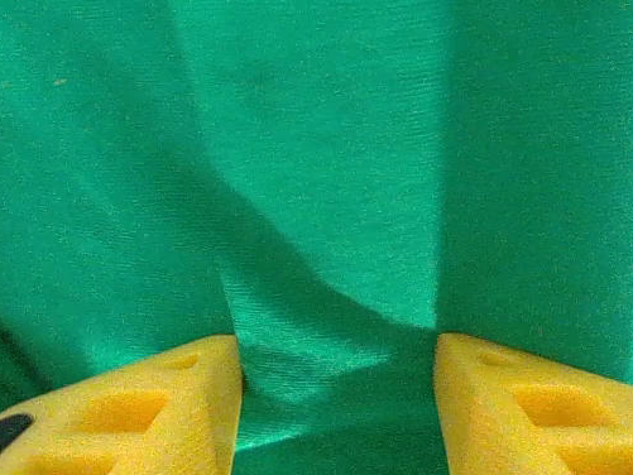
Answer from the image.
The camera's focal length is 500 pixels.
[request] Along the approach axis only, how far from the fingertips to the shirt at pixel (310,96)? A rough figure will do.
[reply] Estimated 10 mm.
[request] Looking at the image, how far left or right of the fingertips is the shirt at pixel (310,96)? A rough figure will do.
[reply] About 5 mm left, I think.
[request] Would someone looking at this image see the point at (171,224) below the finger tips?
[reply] No.
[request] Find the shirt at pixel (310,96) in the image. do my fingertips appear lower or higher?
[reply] In the image, the fingertips appear lower than the shirt at pixel (310,96).
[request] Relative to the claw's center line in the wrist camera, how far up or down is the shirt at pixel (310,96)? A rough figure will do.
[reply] Shift 48 mm up to line up.
